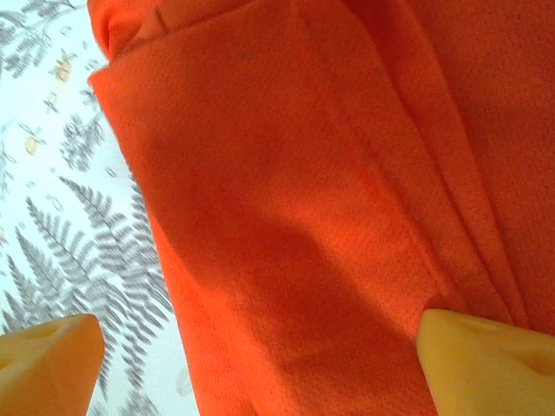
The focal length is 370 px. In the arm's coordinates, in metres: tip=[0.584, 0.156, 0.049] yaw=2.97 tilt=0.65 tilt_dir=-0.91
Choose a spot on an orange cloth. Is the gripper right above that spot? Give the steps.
Orange cloth: at (333, 126)
Going straight down, the gripper lands at: (274, 318)
Offset right in the image ≈ 0.015 m
Offset up in the image ≈ 0.051 m
Image right, in the arm's axes = (cos(yaw), sin(yaw)) = (cos(2.97), sin(2.97)) = (-0.985, 0.171)
Image up, in the arm's axes = (-sin(yaw), cos(yaw)) = (-0.171, -0.985)
Move = offset right * image right + offset up * image up = 0.015 * (-0.985, 0.171) + 0.051 * (-0.171, -0.985) = (-0.023, -0.048) m
Goal = tip + move = (0.584, 0.156) + (-0.023, -0.048) = (0.561, 0.108) m
Length of the move = sqrt((-0.023)^2 + (-0.048)^2) = 0.053 m
Lined up (within 0.02 m)? 0.053 >= 0.02, so no
